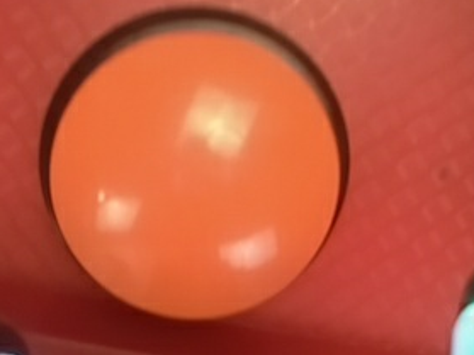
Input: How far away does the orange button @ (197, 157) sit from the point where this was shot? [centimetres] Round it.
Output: 14 cm
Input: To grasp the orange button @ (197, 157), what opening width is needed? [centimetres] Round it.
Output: 7 cm
